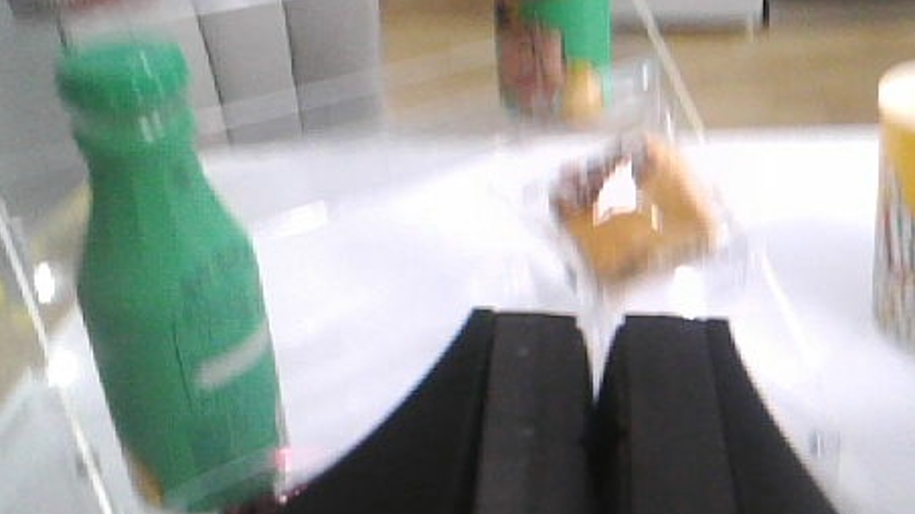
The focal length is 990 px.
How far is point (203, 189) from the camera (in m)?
0.380
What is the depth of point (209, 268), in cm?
37.6
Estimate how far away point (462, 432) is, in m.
0.089
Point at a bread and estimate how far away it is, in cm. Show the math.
Location: (636, 215)
Opposite edges: (574, 242), (692, 180)
Size in pixels = √((692 - 574)² + (242 - 180)²) = 133 px
Physical size ≈ 7.3 cm
Distance from the camera = focal length × physical size / size in pixels = 990 × 7.3 / 133 = 54.3 cm
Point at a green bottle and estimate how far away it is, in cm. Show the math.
Location: (169, 286)
Opposite edges: (123, 43), (210, 510)
Size in pixels = √((210 - 123)² + (510 - 43)²) = 475 px
Physical size ≈ 19.1 cm
Distance from the camera = focal length × physical size / size in pixels = 990 × 19.1 / 475 = 39.8 cm
